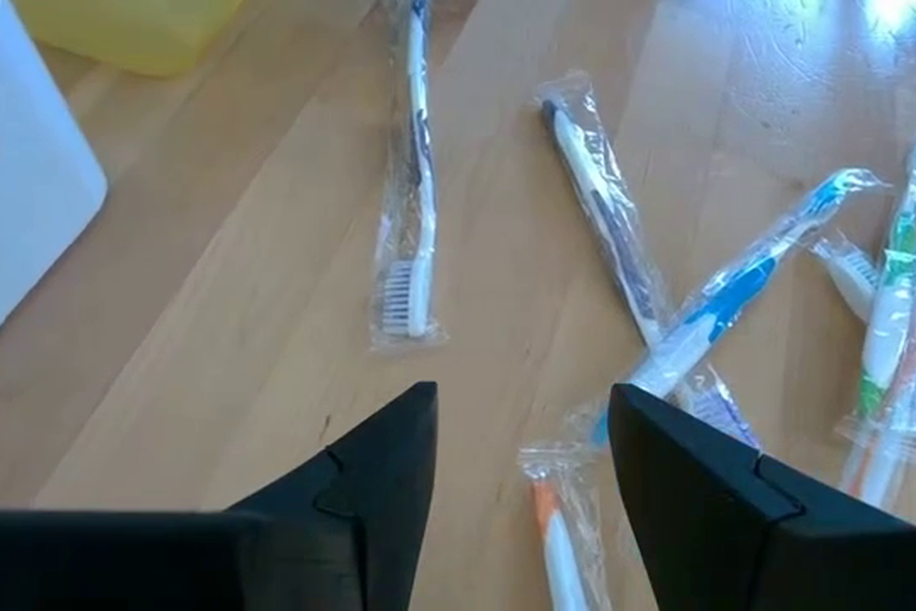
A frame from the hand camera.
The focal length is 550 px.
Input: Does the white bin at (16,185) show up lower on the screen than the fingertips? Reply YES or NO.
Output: NO.
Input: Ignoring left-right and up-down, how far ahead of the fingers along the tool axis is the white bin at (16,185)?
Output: 8cm.
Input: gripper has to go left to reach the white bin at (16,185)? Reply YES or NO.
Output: YES.
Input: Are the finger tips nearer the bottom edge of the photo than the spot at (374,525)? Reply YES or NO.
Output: NO.
